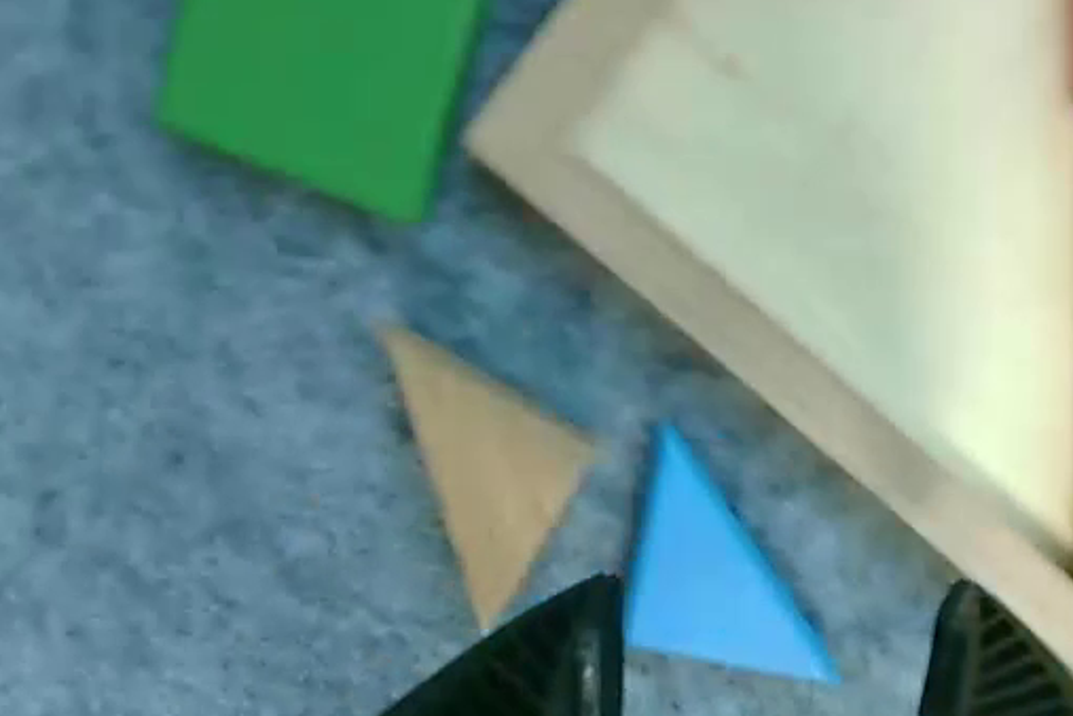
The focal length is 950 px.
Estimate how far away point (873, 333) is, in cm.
13.7
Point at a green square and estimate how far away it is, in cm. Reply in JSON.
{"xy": [318, 56], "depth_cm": 12.2}
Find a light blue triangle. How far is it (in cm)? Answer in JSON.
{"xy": [712, 587], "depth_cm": 14.3}
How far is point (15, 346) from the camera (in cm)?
14.1
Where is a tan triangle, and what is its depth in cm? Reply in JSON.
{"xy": [489, 469], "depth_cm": 13.8}
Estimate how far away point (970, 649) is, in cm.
10.6
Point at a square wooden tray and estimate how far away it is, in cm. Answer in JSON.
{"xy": [830, 191], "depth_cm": 13.2}
